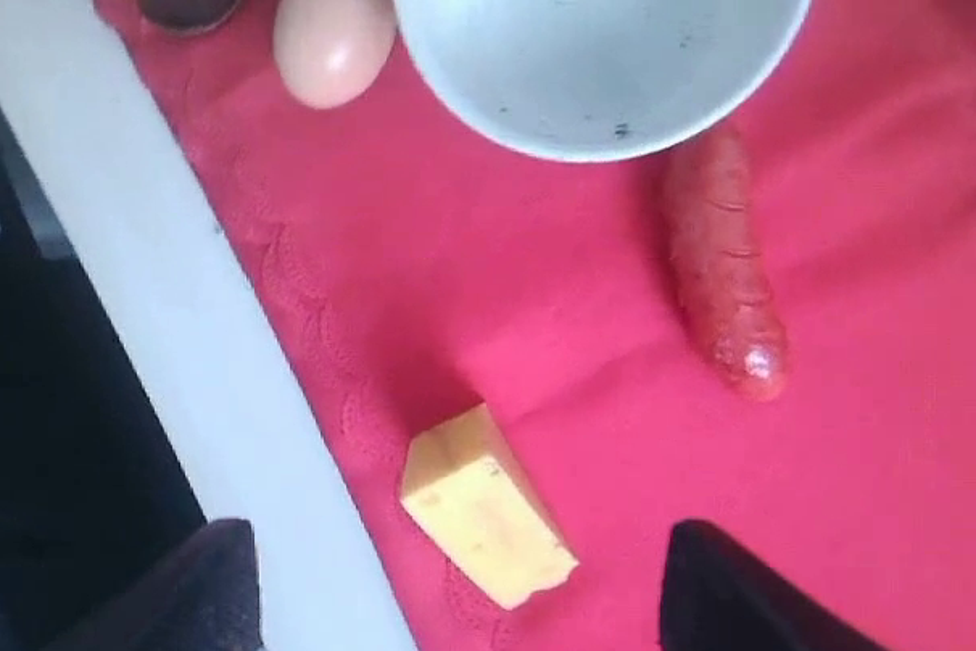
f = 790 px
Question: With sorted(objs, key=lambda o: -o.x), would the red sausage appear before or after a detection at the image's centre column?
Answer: Before.

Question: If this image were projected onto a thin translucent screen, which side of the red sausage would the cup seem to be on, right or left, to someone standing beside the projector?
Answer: Left.

